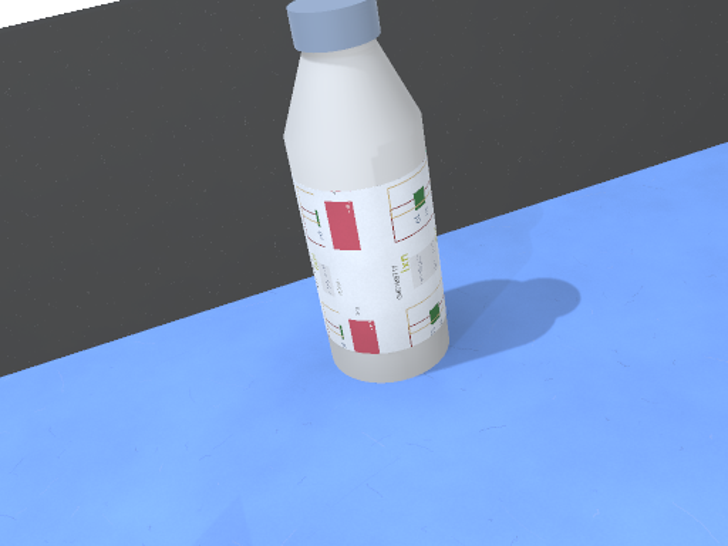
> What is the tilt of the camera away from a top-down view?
59°.
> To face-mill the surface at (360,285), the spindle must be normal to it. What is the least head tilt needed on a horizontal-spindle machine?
0°.
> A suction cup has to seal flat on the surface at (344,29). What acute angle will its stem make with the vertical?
90°.
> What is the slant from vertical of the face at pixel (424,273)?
0°.
